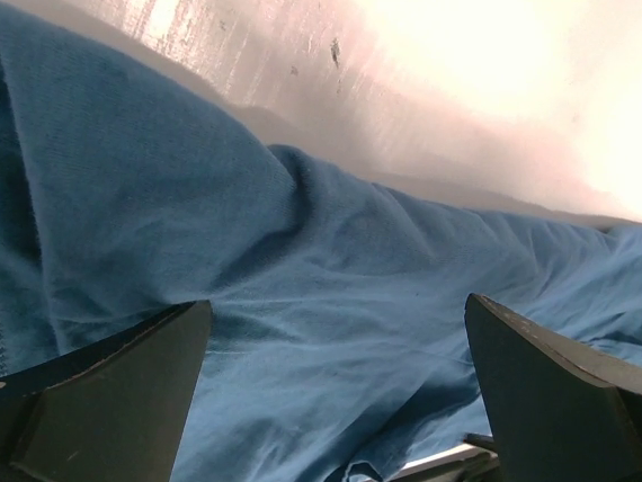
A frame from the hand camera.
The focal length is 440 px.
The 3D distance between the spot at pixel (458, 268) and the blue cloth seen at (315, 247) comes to 7.8cm.
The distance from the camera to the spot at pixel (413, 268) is 16.1cm.
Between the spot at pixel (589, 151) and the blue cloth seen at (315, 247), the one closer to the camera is the blue cloth seen at (315, 247).
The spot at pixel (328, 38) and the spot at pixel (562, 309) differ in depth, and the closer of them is the spot at pixel (328, 38).
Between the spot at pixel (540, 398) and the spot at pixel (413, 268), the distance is 7.3cm.
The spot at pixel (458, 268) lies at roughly 18.1cm from the camera.
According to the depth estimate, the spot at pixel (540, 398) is 9.2cm from the camera.
